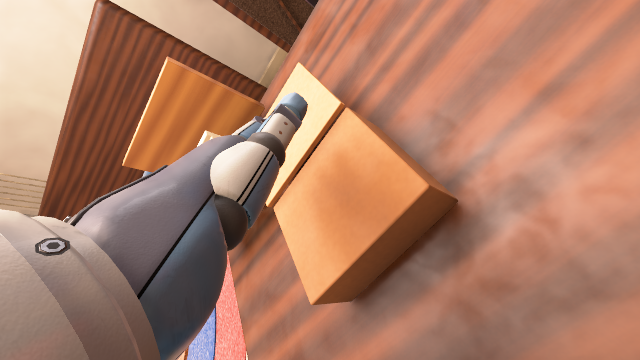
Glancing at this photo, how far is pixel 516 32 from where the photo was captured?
191 millimetres

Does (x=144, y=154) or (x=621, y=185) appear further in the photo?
(x=144, y=154)

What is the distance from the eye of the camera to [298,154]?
255mm

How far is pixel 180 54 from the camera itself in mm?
1455

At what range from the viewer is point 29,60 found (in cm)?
166.9

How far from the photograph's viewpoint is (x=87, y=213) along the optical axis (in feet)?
0.198

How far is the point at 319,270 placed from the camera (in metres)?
0.207

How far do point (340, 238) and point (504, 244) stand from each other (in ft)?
0.351

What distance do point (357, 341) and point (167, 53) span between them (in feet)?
5.586

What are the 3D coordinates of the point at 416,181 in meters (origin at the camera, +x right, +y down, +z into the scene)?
(0.061, 0.001, 0.165)

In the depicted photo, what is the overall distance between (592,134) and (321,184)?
177mm

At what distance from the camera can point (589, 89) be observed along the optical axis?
15.4 cm

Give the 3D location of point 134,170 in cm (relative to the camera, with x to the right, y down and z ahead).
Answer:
(-126.0, -6.5, 177.0)

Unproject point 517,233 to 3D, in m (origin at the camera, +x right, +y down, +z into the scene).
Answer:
(0.123, 0.033, 0.162)

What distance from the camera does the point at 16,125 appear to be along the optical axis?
185.1 cm

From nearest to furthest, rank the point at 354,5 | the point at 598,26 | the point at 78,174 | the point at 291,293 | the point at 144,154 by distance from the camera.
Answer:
the point at 598,26 < the point at 291,293 < the point at 354,5 < the point at 144,154 < the point at 78,174

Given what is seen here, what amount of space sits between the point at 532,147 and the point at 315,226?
16.2 cm

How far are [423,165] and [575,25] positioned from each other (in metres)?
0.127

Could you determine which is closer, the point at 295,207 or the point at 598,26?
the point at 598,26

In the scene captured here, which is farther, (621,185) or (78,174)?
(78,174)

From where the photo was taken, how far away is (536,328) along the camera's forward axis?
14.5 centimetres

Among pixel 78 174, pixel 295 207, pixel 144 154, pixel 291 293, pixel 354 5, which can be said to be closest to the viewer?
pixel 295 207

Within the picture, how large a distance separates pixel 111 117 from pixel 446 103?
1876 mm
